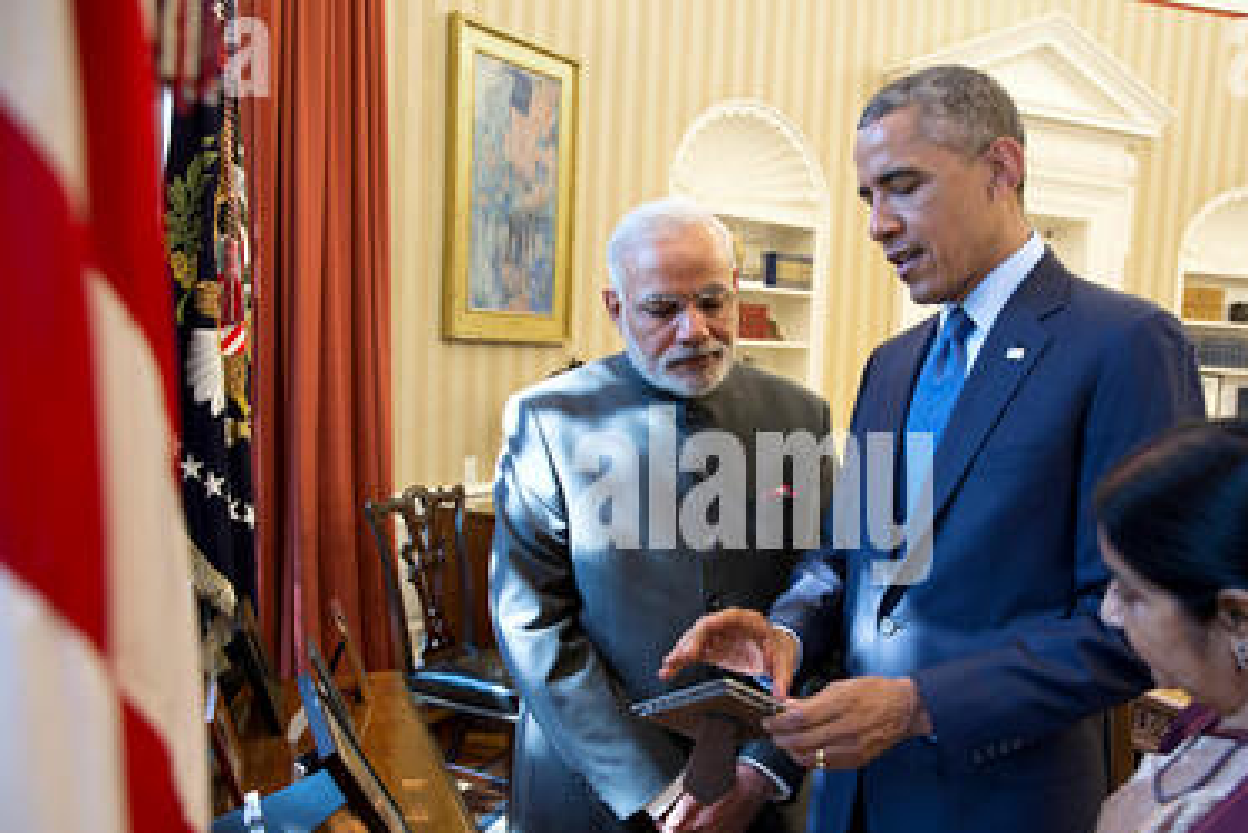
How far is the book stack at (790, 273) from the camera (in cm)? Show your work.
Endpoints: (761, 270), (813, 270)
Actual size ~ 31.5 cm
Size in pixels = 813 - 761 = 52 px
Focal length ~ 1110 px
Depth = focal length * actual size / size in pixels = 1110 * 31.5 / 52 = 672.4 cm
